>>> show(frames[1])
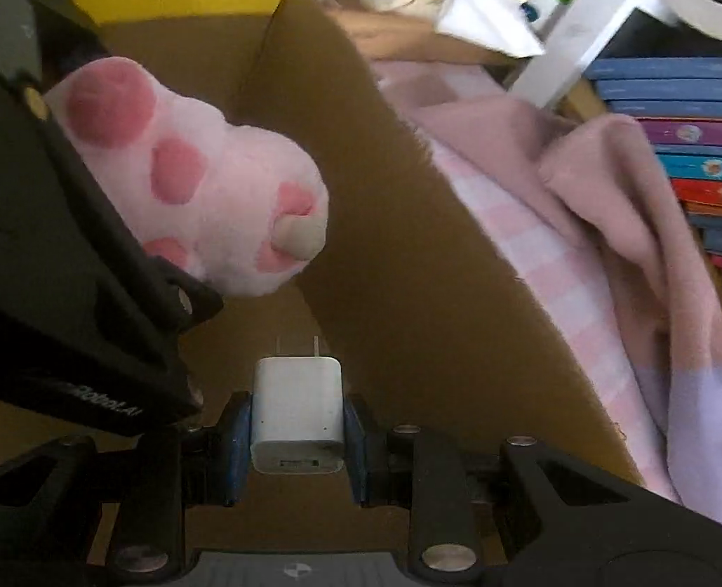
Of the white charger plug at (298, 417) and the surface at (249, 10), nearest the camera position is the white charger plug at (298, 417).
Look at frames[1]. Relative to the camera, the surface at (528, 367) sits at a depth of 15.1 cm.
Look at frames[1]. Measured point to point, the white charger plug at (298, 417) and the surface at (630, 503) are 8.0 cm apart.
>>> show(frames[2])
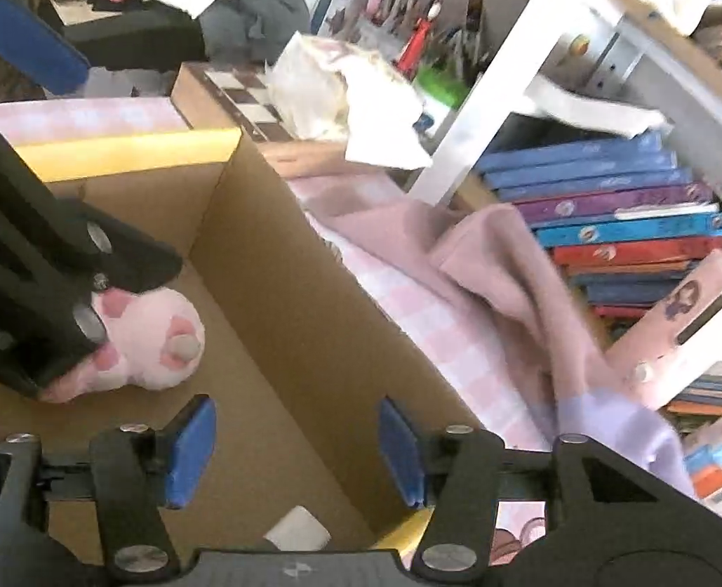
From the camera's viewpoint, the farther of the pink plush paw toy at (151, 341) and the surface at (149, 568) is the pink plush paw toy at (151, 341).
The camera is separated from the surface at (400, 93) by 45.7 cm.
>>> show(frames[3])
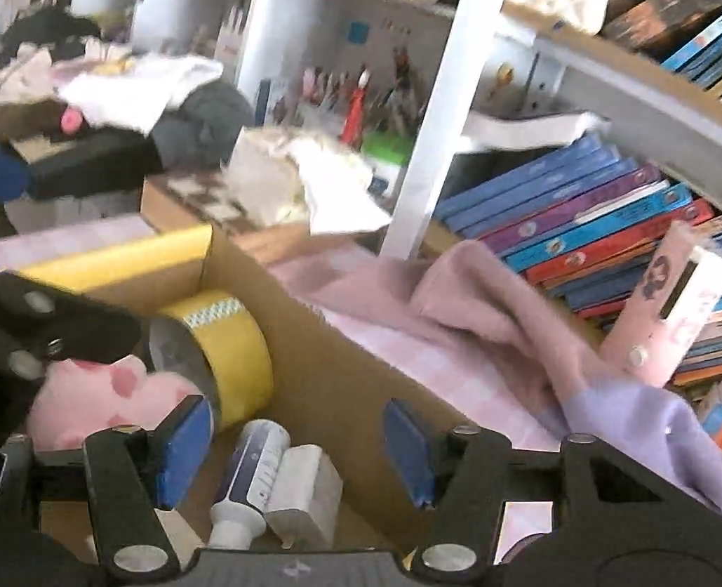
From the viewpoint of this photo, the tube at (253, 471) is 28.2 cm away.
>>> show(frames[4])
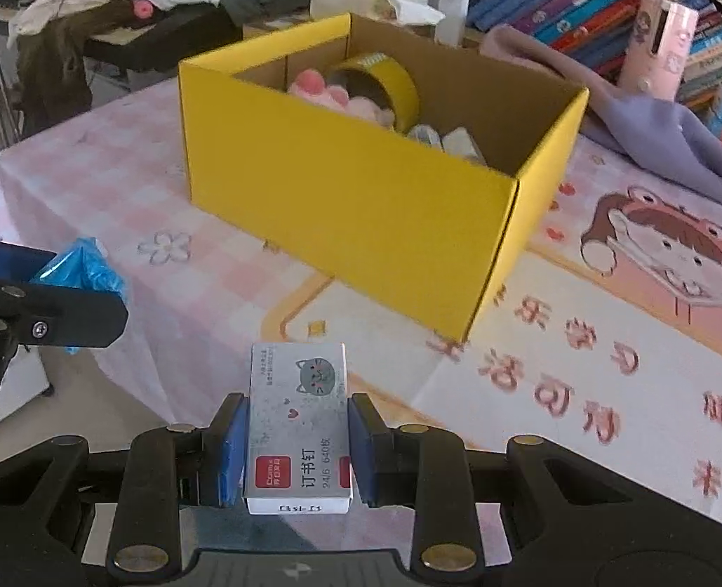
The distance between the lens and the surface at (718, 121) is 55.2 cm.
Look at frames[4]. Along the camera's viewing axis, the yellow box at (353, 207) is 30.1 cm out.
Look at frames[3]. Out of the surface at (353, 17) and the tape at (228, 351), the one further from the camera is the surface at (353, 17).
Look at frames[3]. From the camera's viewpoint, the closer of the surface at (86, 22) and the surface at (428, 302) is the surface at (428, 302).
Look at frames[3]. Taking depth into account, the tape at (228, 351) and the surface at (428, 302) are 22.1 cm apart.
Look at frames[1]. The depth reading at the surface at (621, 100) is 44.2 cm.
